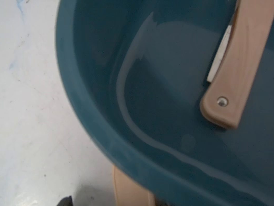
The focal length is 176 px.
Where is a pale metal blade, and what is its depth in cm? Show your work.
Location: (220, 58)
Opposite edges: (209, 82), (230, 25)
Apparent size = √((230 - 209)² + (82 - 25)²) = 61 px
True size ≈ 4.0 cm
Distance = focal length · true size / apparent size = 176 · 4.0 / 61 = 11.5 cm
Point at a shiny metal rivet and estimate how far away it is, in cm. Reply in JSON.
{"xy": [222, 102], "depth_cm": 9.8}
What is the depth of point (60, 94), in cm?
11.8
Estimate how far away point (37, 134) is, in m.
0.112
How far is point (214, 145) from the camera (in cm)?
10.0
